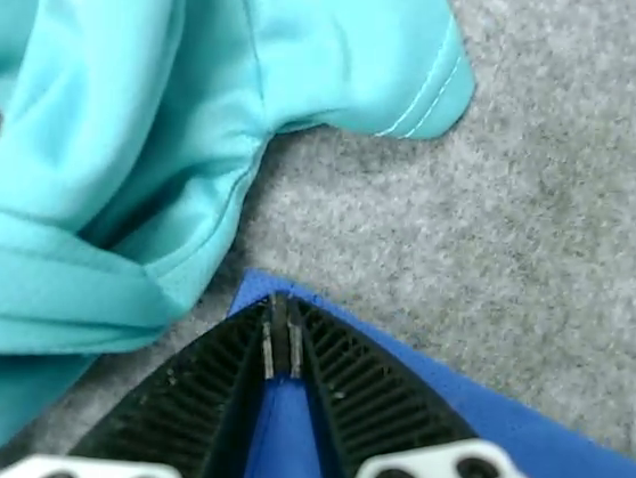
closer to camera (the blue shirt at (287, 424) vs the spot at (184, 290)) ... the spot at (184, 290)
camera range to the teal shirt at (104, 128) ... 0.085 m
depth reading for the spot at (480, 269) ... 0.134 m
